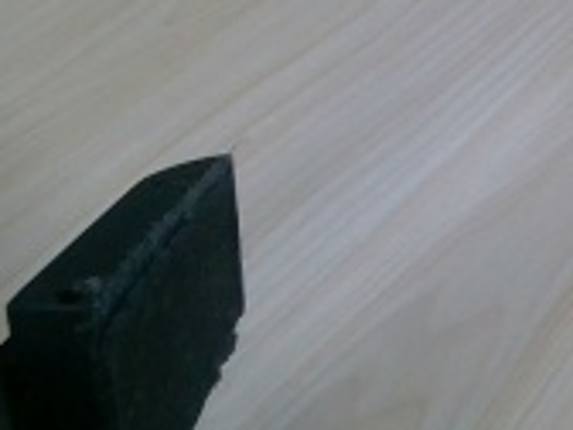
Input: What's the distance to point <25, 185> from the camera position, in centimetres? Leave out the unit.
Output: 29.5
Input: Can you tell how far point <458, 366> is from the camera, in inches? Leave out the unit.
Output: 9.6
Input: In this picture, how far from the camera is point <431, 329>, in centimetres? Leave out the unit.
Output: 25.1
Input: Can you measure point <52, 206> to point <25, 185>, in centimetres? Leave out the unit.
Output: 1.4
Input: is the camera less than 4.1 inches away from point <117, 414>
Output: yes
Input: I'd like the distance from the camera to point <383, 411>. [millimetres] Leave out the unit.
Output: 242
